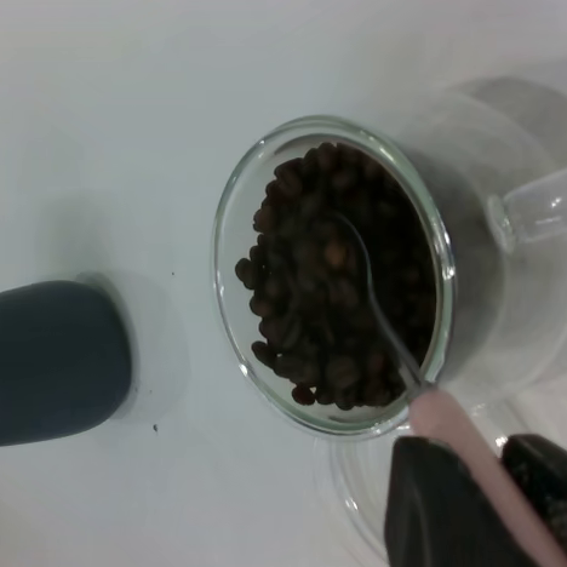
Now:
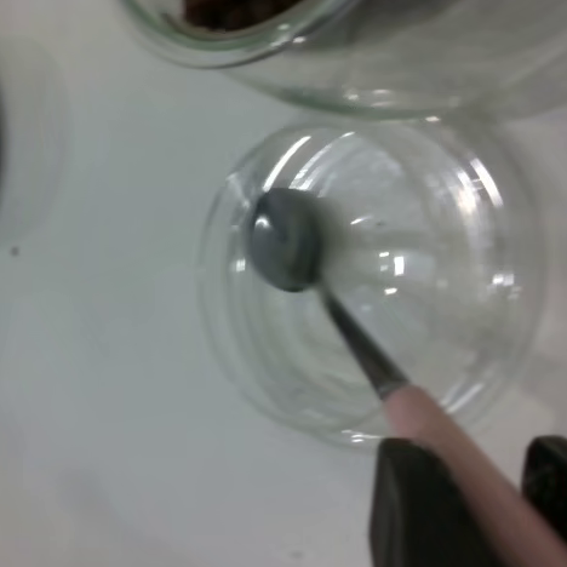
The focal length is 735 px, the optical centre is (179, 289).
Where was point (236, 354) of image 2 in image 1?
[347, 517]
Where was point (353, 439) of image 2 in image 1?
out of view
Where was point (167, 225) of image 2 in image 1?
[277, 419]
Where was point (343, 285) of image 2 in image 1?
hidden
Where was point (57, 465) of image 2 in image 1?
out of view
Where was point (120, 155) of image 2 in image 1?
[231, 364]
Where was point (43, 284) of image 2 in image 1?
[182, 453]
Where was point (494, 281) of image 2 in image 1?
hidden
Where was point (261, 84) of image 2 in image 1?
hidden
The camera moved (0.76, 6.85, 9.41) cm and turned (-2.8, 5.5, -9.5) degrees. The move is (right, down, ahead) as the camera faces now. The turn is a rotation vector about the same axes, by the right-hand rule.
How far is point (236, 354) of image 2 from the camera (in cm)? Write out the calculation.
Same point in image 1: (347, 517)
Lens distortion: small
Without the rotation = (347, 517) rotated by (2.8, -5.5, 9.5) degrees = (237, 493)
Disparity in y = 493 - 354 = 139 px
Pixels from centre = 493 - 289 = 204 px
Depth = (focal length × move down - pixels from centre × move ahead) / disparity = (735 × 6.85 - 204 × 9.41) / 139 = (5034.75 - 1919.64) / 139 = 3115.11 / 139 = 22.4 cm
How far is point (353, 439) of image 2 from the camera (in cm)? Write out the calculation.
Same point in image 1: out of view, so can't triangulate
Estimated depth ≈ 19.8 cm
